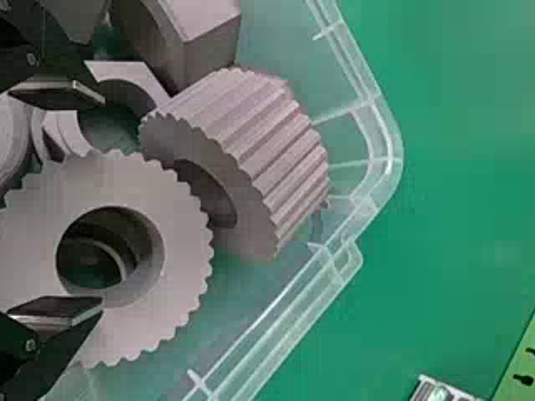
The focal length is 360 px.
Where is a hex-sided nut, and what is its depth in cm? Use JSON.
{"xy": [181, 32], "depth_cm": 21.1}
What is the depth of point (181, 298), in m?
0.189
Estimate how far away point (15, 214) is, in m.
0.144
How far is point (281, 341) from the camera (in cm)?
18.7
